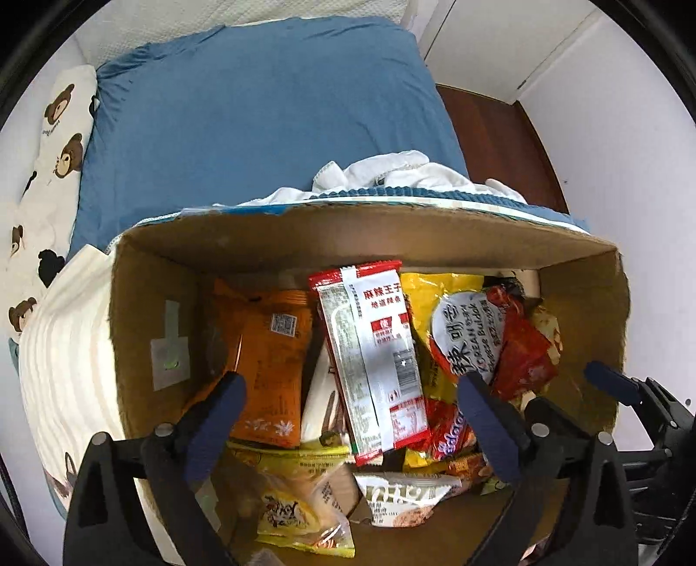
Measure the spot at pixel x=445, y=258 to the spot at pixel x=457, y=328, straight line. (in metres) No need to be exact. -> 0.05 m
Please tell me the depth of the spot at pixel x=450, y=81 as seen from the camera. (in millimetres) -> 1205 mm
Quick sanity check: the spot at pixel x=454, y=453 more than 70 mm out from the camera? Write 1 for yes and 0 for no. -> 1
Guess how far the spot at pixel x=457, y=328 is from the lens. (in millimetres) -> 179 mm
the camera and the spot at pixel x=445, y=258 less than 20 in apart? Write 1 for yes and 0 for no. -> 1
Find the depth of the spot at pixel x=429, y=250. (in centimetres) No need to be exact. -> 16 cm
